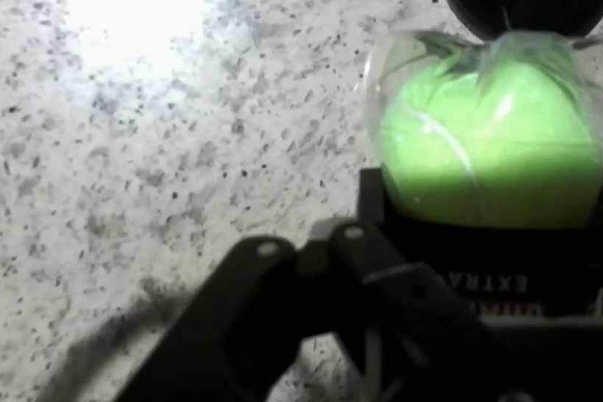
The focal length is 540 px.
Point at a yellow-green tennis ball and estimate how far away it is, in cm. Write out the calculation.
Pixel: (490, 148)
Opposite edges: (378, 141), (599, 144)
Size in pixels = √((599 − 378)² + (144 − 141)²) = 221 px
Real size ≈ 6.1 cm
Depth = focal length × real size / size in pixels = 540 × 6.1 / 221 = 14.9 cm
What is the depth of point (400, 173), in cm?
15.0
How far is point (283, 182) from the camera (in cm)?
21.4
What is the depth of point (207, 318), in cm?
9.4
